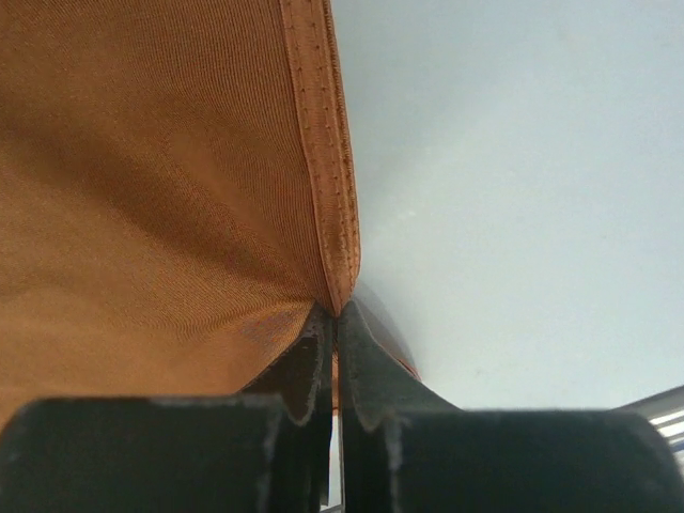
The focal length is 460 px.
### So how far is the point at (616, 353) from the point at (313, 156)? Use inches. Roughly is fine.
8 in or so.

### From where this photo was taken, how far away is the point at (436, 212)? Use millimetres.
Looks like 151 mm.

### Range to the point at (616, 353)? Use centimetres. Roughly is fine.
23 cm or so.

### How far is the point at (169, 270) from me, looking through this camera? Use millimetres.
It's roughly 145 mm from the lens.

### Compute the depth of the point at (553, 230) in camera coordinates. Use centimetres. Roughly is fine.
16 cm, roughly.

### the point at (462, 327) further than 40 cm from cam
no

